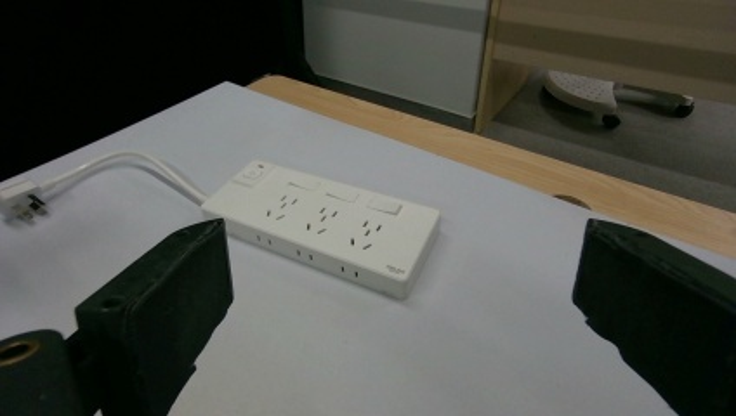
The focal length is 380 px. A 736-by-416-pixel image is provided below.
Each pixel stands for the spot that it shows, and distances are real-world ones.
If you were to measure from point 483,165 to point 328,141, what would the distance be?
0.19 meters

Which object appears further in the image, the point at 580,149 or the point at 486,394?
the point at 580,149

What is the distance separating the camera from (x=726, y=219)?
36.8 cm

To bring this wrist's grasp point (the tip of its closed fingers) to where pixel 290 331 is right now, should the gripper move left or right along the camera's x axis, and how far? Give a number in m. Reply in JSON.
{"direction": "left", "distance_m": 0.067}

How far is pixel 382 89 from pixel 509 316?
1.61 meters

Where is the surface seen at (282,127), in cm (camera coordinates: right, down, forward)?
(-11.6, -10.9, 51.3)

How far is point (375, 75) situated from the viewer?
1.74 metres

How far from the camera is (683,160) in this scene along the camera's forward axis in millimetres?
1424

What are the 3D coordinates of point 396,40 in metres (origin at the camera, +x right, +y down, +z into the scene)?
(0.123, -0.702, 1.579)

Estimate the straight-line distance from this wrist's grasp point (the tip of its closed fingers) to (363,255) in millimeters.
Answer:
195

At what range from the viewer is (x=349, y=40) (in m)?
1.72

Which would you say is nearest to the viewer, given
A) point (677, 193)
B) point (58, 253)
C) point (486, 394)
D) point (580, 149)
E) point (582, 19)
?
point (486, 394)

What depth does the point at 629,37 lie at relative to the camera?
1.14 metres

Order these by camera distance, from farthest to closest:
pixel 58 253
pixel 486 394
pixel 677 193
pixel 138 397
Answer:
pixel 677 193, pixel 58 253, pixel 486 394, pixel 138 397

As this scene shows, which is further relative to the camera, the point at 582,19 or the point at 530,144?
the point at 530,144

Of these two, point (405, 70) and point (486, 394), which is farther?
point (405, 70)

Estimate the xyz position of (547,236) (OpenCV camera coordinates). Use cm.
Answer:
(16.3, 2.6, 34.0)

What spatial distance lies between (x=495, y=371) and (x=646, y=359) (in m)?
0.20

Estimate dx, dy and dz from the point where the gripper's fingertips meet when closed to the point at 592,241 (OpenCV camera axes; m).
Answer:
(0.042, 0.001, -0.027)

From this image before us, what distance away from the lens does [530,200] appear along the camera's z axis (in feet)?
1.24

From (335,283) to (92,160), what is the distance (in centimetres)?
38.3

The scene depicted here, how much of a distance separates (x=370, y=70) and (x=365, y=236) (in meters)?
1.57

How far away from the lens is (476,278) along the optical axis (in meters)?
0.31

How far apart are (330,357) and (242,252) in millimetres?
137

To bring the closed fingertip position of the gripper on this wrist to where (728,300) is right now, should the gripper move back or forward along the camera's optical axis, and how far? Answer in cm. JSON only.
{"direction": "back", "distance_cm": 5.3}

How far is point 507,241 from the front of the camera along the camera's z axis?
13.37 inches

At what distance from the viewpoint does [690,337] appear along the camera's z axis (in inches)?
2.56
